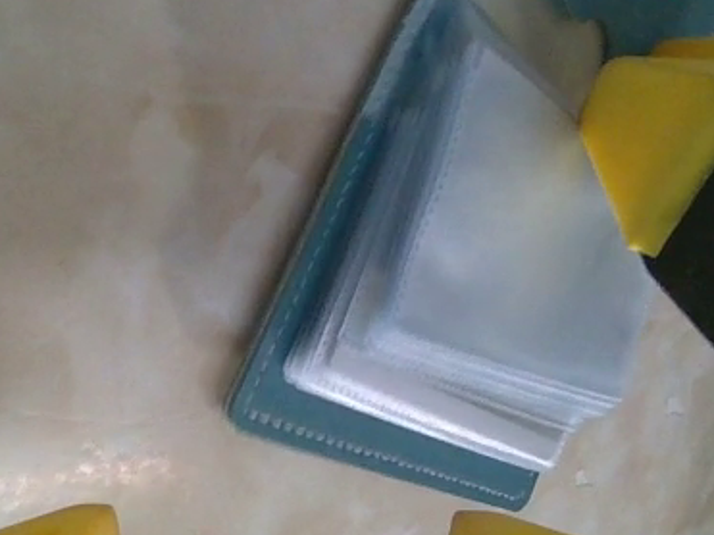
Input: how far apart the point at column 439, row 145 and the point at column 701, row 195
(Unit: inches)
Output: 1.7 in.
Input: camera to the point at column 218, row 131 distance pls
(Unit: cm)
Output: 11.7 cm.
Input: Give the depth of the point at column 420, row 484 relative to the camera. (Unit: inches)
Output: 6.8 in.
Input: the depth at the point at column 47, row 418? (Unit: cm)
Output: 10.9 cm.
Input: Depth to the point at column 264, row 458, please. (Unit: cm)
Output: 14.2 cm.
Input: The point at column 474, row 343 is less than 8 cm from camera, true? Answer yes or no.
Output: No.
